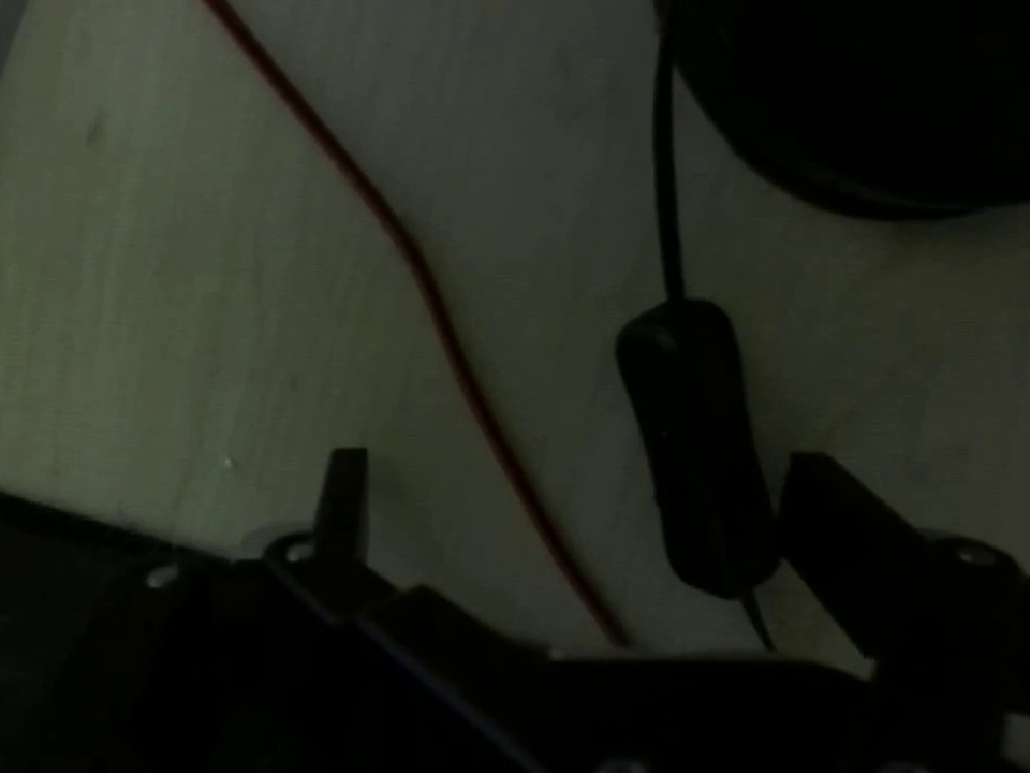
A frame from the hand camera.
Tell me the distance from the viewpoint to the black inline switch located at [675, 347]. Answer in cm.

roughly 14.7 centimeters

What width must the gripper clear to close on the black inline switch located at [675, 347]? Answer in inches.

roughly 0.8 inches

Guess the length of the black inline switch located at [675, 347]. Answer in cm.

roughly 6.0 centimeters

